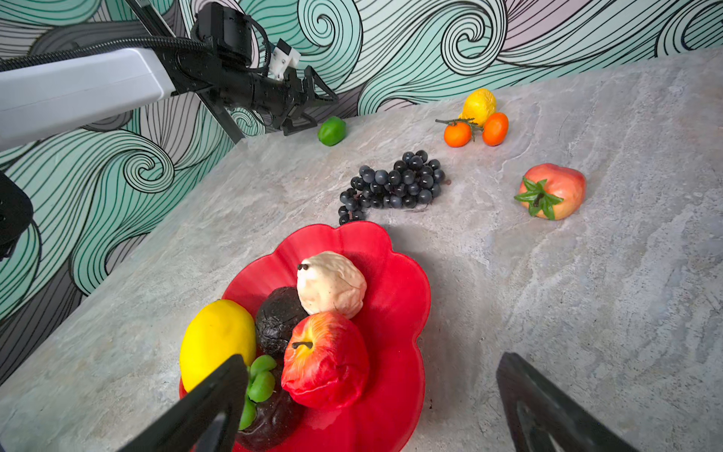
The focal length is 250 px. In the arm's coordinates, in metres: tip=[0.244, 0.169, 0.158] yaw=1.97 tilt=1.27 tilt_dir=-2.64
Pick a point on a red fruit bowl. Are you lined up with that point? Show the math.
Red fruit bowl: pixel (372, 426)
Where the gripper would land if lowered vertically: (419, 423)
Gap right in the image: about -0.037 m
Gap up in the image: about 0.004 m
Image right, in the arm's axes = (cos(yaw), sin(yaw)) = (cos(1.97), sin(1.97)) = (-0.389, 0.921)
Image up, in the arm's axes = (-sin(yaw), cos(yaw)) = (-0.921, -0.389)
Move = gap right * image right + gap up * image up = -0.037 * (-0.389, 0.921) + 0.004 * (-0.921, -0.389) = (0.011, -0.036) m
New position = tip + move = (0.244, 0.169) + (0.011, -0.036) = (0.255, 0.133) m
Distance to move = sqrt(0.011^2 + (-0.036)^2) = 0.038 m
Lined up (within 0.02 m)? 0.038 >= 0.02, so no
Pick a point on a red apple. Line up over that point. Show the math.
Red apple: pixel (325, 375)
Where the gripper would land if lowered vertically: (419, 423)
Gap right in the image: about -0.065 m
Gap up in the image: about 0.029 m
Image right, in the arm's axes = (cos(yaw), sin(yaw)) = (cos(1.97), sin(1.97)) = (-0.389, 0.921)
Image up, in the arm's axes = (-sin(yaw), cos(yaw)) = (-0.921, -0.389)
Move = gap right * image right + gap up * image up = -0.065 * (-0.389, 0.921) + 0.029 * (-0.921, -0.389) = (-0.001, -0.071) m
New position = tip + move = (0.244, 0.169) + (-0.001, -0.071) = (0.243, 0.098) m
Distance to move = sqrt((-0.001)^2 + (-0.071)^2) = 0.071 m
Lined up before moving (within 0.02 m)? 0.071 >= 0.02, so no
